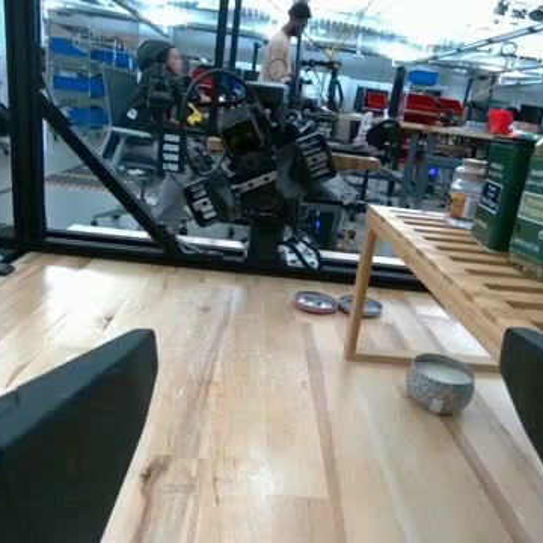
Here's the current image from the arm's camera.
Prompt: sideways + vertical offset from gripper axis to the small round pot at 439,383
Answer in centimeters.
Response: right 13.1cm; down 19.6cm

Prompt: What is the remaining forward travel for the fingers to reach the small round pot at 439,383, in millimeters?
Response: 285mm

